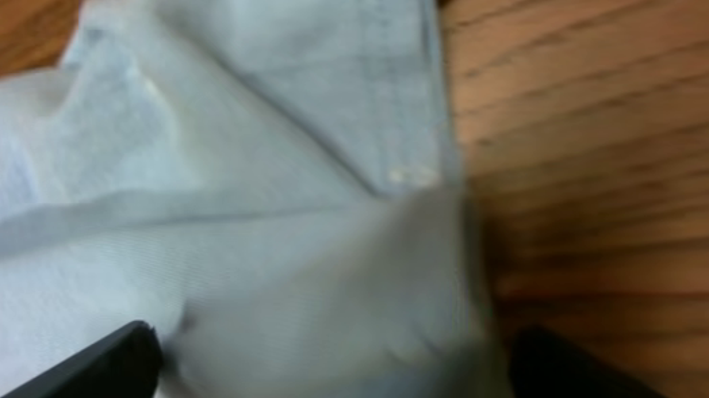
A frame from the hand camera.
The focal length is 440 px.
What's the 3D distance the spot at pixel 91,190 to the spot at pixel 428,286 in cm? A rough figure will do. 10
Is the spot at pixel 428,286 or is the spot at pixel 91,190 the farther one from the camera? spot at pixel 91,190
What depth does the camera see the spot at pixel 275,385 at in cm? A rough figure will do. 11
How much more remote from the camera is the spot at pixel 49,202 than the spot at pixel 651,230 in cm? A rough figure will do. 3
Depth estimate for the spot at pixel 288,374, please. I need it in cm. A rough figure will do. 11
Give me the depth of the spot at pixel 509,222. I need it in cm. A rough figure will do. 11
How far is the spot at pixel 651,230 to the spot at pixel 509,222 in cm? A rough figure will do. 3
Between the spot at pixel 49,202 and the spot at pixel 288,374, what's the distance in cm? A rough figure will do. 9
